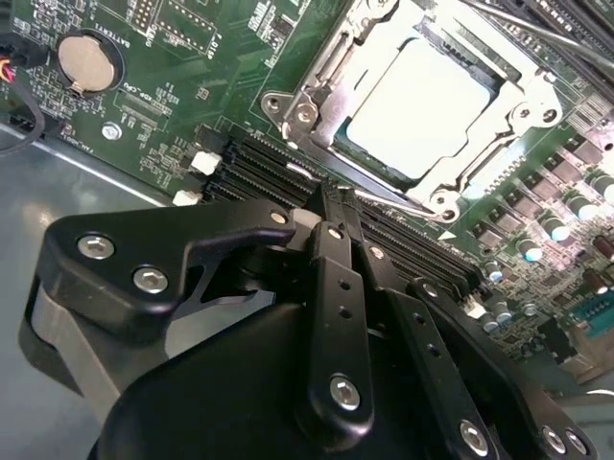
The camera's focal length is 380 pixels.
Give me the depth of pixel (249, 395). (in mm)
62mm.
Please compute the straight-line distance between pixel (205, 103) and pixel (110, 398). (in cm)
11.9cm.
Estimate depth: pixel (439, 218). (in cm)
17.6cm.
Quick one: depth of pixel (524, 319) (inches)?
8.5in.
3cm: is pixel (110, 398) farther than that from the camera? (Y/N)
Y.
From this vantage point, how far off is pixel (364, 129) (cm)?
14.7cm.
